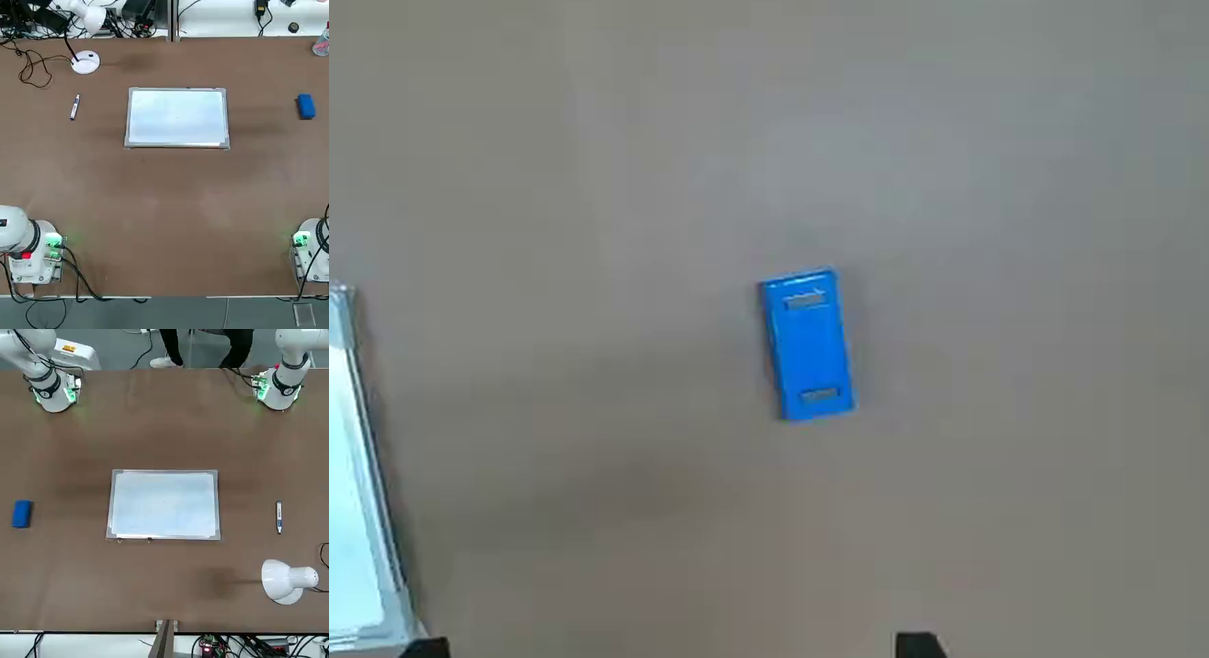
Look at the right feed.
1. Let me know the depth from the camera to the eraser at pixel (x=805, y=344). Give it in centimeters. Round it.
Looks like 57 centimeters.
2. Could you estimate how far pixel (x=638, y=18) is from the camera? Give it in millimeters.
The camera is 566 millimeters from pixel (x=638, y=18).
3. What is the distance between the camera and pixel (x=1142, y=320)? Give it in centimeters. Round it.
It's roughly 61 centimeters from the lens.
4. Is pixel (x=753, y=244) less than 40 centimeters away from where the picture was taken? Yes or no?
no
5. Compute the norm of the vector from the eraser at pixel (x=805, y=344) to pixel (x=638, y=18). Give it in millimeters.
Just about 272 millimeters.
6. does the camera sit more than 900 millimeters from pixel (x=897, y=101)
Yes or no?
no
